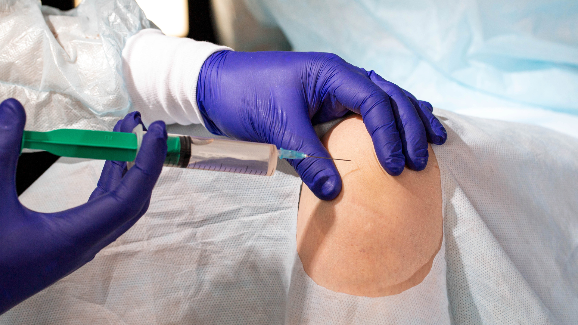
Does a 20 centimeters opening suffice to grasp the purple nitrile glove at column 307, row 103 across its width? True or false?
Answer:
True
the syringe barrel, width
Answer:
2.0 centimeters
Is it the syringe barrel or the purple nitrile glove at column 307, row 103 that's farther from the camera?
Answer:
The purple nitrile glove
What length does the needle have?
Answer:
3.1 centimeters
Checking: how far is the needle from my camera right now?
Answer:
27.1 centimeters
